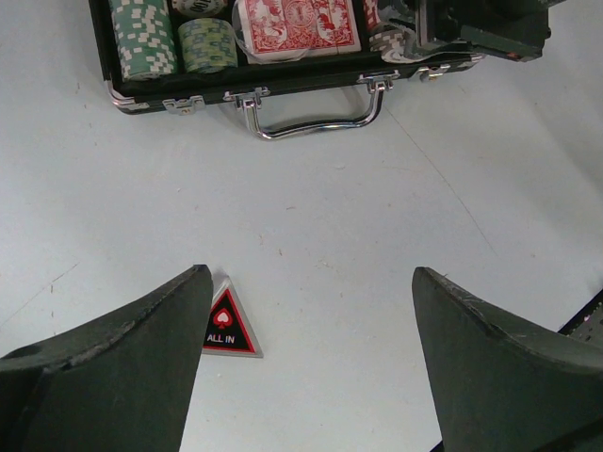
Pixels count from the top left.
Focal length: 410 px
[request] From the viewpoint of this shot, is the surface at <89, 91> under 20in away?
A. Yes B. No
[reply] A
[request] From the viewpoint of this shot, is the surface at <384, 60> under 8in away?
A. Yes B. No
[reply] B
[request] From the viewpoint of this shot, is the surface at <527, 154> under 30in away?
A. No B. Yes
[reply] B
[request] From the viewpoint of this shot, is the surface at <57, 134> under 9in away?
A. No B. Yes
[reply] A
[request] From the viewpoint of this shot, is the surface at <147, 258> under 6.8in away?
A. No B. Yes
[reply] A
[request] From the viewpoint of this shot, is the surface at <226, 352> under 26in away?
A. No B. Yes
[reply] B
